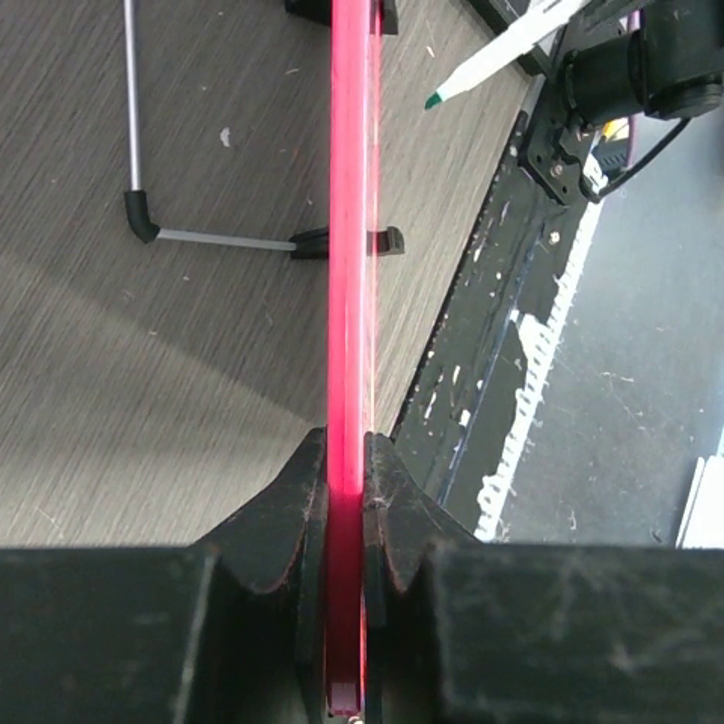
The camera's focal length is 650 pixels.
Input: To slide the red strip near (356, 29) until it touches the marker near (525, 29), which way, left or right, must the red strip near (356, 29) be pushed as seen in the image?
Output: Right.
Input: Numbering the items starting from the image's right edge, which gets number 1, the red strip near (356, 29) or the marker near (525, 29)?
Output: The marker.
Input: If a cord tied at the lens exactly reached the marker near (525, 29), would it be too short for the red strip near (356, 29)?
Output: No.
